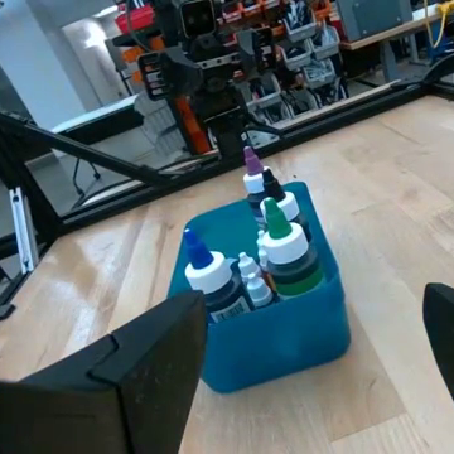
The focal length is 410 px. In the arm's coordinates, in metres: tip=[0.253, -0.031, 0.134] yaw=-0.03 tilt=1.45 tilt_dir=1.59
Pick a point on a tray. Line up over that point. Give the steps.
Tray: pixel (289, 334)
Spot straight below the gripper: below the picture
Gap right in the picture ≈ -0.046 m
Gap up in the picture ≈ 0.120 m
Picture right, in the arm's axes = (cos(yaw), sin(yaw)) = (cos(-0.03), sin(-0.03)) = (1.000, -0.030)
Picture up, in the arm's axes = (-sin(yaw), cos(yaw)) = (0.030, 1.000)
Move = gap right × picture right + gap up × picture up = -0.046 × (1.000, -0.030) + 0.120 × (0.030, 1.000) = (-0.042, 0.121) m
Goal = tip + move = (0.253, -0.031) + (-0.042, 0.121) = (0.211, 0.090) m
Length of the move = √((-0.042)² + 0.121²) = 0.128 m
Lined up already (within 0.02 m)? 0.128 ≥ 0.02, so no
